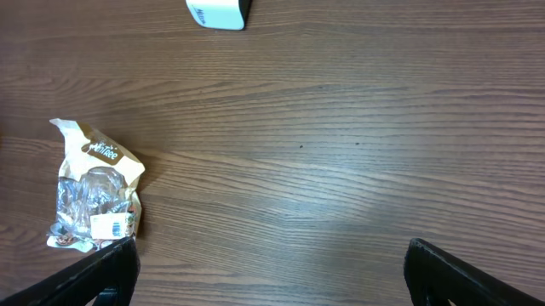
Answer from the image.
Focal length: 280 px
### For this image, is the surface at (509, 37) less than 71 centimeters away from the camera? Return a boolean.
True

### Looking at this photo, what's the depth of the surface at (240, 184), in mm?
Depth: 409 millimeters.

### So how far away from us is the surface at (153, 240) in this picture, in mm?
About 424 millimeters.

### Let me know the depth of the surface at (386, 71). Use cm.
Approximately 39.0 centimeters.

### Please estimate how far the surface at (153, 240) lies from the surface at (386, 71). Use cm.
They're about 42.7 centimeters apart.

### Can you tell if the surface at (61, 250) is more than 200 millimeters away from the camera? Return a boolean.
True

